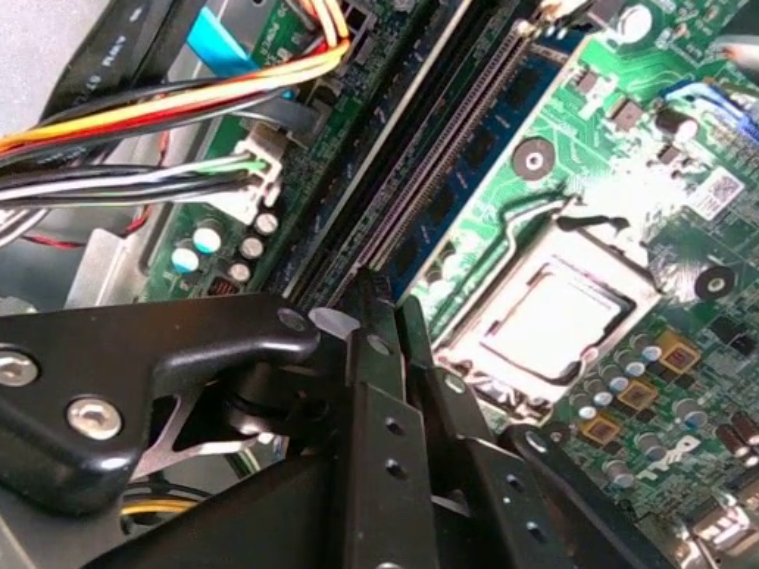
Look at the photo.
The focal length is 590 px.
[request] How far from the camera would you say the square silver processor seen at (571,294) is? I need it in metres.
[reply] Close to 0.180 m.
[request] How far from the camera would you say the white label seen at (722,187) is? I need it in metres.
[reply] Close to 0.165 m.
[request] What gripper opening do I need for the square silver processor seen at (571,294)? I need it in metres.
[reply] Close to 0.058 m.
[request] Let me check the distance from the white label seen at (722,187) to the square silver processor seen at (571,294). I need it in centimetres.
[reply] roughly 5.0 cm
